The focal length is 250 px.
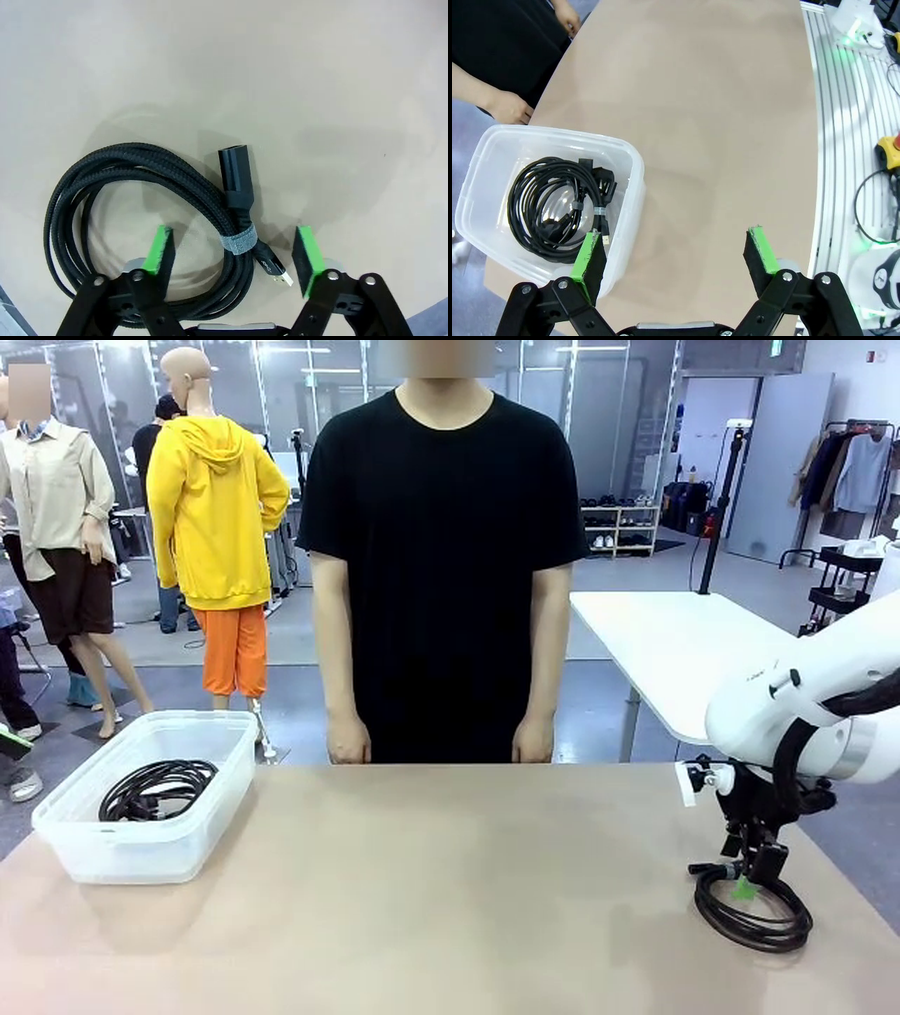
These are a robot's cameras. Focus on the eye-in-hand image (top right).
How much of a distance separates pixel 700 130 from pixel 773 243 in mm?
226

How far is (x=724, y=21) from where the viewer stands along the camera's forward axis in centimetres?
52.8

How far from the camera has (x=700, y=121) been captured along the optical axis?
44.3cm

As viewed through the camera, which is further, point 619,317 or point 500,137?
point 500,137

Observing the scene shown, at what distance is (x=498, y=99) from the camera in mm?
526

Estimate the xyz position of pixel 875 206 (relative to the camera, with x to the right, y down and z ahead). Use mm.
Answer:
(482, 81, 474)

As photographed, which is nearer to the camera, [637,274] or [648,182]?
[637,274]

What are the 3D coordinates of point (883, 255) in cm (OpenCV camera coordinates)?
(45.3, 18.1, 39.9)

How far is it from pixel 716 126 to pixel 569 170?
25.9 centimetres

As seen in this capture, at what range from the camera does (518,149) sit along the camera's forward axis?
1.389 ft

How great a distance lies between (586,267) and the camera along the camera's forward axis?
0.342 feet

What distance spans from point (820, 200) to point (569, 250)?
515 millimetres

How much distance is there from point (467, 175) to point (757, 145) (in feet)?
1.72

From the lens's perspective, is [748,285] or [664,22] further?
[664,22]

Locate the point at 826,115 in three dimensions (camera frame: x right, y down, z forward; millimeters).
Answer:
(392, -149, 570)

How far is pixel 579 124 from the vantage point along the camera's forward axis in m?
0.48

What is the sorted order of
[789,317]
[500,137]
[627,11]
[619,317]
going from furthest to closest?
[627,11] > [500,137] > [619,317] > [789,317]

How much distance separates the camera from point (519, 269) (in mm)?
272

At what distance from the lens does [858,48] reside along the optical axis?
2.028 feet

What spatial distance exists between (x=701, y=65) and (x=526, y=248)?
18.67 inches

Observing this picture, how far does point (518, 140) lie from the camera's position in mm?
389

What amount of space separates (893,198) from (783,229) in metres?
0.40

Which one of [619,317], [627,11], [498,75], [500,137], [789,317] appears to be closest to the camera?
[789,317]
